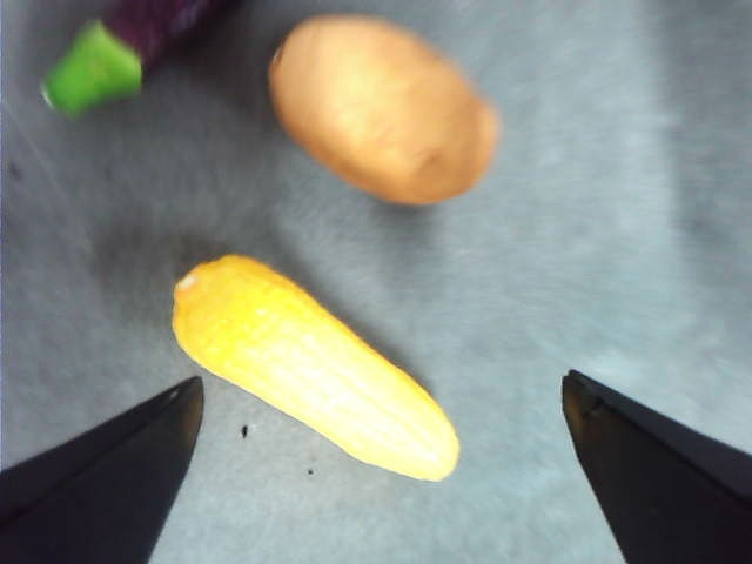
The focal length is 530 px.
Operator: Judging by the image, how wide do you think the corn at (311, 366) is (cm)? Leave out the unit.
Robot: 3.8
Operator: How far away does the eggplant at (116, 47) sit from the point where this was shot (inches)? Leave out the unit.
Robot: 7.0
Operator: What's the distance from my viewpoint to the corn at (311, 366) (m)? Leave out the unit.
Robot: 0.186
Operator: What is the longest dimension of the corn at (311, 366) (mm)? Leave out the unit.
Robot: 131
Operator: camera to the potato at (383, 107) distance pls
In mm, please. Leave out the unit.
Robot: 185
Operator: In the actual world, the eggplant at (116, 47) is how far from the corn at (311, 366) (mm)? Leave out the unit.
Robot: 125
